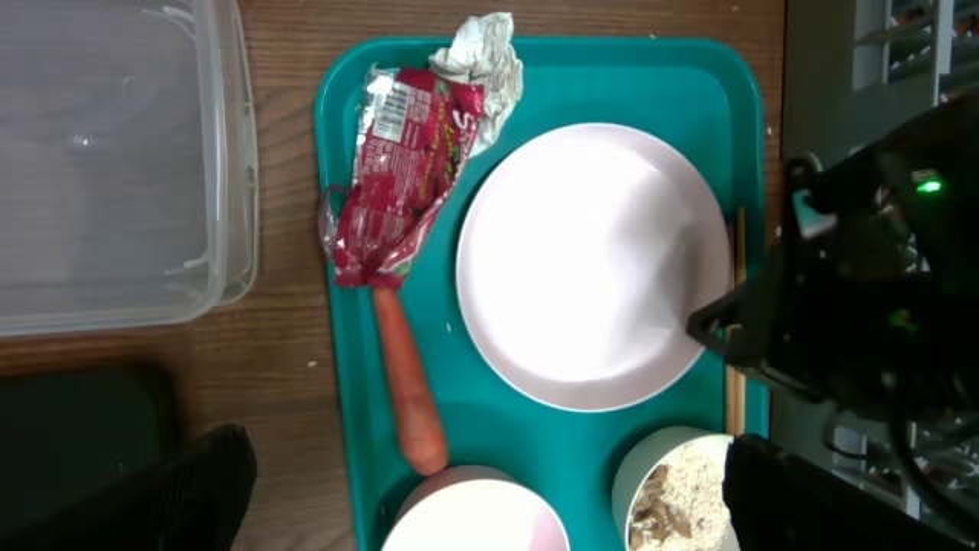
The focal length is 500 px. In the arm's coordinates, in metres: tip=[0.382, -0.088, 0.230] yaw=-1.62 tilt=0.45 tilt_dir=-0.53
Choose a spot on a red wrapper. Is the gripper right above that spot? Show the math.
Red wrapper: at (401, 169)
Going straight down, the gripper lands at: (410, 306)
Offset right in the picture ≈ -0.007 m
Offset up in the picture ≈ 0.085 m
Picture right, in the arm's axes = (cos(yaw), sin(yaw)) = (cos(-1.62), sin(-1.62)) = (-0.049, -0.999)
Picture up, in the arm's axes = (-sin(yaw), cos(yaw)) = (0.999, -0.049)
Move = offset right × picture right + offset up × picture up = -0.007 × (-0.049, -0.999) + 0.085 × (0.999, -0.049) = (0.085, 0.003) m
Target = tip + move = (0.382, -0.088) + (0.085, 0.003) = (0.467, -0.085) m
Distance to move = √(0.085² + 0.003²) = 0.085 m
Lined up (within 0.02 m)? 0.085 ≥ 0.02, so no
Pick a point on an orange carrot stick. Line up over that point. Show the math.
Orange carrot stick: at (410, 391)
Going straight down, the gripper lands at: (410, 306)
Offset right in the picture ≈ -0.001 m
Offset up in the picture ≈ -0.049 m
Picture right, in the arm's axes = (cos(yaw), sin(yaw)) = (cos(-1.62), sin(-1.62)) = (-0.049, -0.999)
Picture up, in the arm's axes = (-sin(yaw), cos(yaw)) = (0.999, -0.049)
Move = offset right × picture right + offset up × picture up = -0.001 × (-0.049, -0.999) + (-0.049) × (0.999, -0.049) = (-0.049, 0.003) m
Target = tip + move = (0.382, -0.088) + (-0.049, 0.003) = (0.333, -0.085) m
Distance to move = √((-0.049)² + 0.003²) = 0.049 m
Lined up to begin with (within 0.02 m)? 0.049 ≥ 0.02, so no
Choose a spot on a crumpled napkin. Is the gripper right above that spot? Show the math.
Crumpled napkin: at (482, 46)
Going straight down, the gripper lands at: (410, 306)
Offset right in the picture ≈ 0.037 m
Offset up in the picture ≈ 0.151 m
Picture right, in the arm's axes = (cos(yaw), sin(yaw)) = (cos(-1.62), sin(-1.62)) = (-0.049, -0.999)
Picture up, in the arm's axes = (-sin(yaw), cos(yaw)) = (0.999, -0.049)
Move = offset right × picture right + offset up × picture up = 0.037 × (-0.049, -0.999) + 0.151 × (0.999, -0.049) = (0.149, -0.044) m
Target = tip + move = (0.382, -0.088) + (0.149, -0.044) = (0.531, -0.132) m
Distance to move = √(0.149² + (-0.044)²) = 0.155 m
Lined up (within 0.02 m)? 0.155 ≥ 0.02, so no
